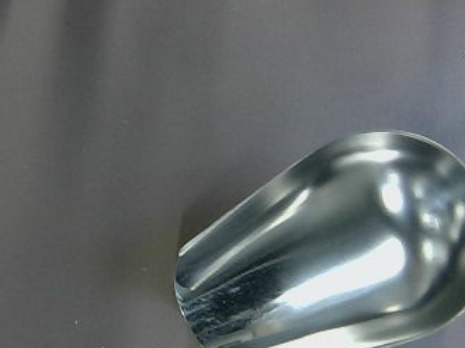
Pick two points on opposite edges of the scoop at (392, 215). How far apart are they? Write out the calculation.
Real size ≈ 9.4 cm
Edge pixels: (370, 131), (424, 335)
Size in the image = √((424 - 370)² + (335 - 131)²) = 211 px
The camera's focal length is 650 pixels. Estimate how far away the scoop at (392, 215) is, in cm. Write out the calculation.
Distance = focal length × real size / size in the image = 650 × 9.4 / 211 = 29.0 cm
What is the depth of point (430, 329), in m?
0.289
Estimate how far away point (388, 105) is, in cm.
33.7
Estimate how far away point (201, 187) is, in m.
0.335
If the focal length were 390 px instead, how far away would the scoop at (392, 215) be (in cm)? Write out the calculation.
Distance = focal length × real size / size in the image = 390 × 9.4 / 211 = 17.4 cm
